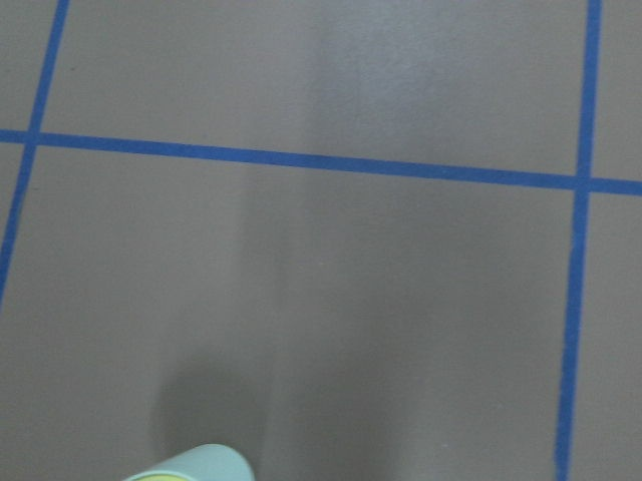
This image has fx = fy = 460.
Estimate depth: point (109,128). About 349 mm from the camera.
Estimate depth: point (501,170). About 322 mm from the camera.
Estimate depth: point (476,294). About 313 mm from the camera.
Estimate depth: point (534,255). About 313 mm from the camera.
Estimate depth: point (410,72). About 336 mm from the camera.
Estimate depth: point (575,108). About 323 mm from the camera.
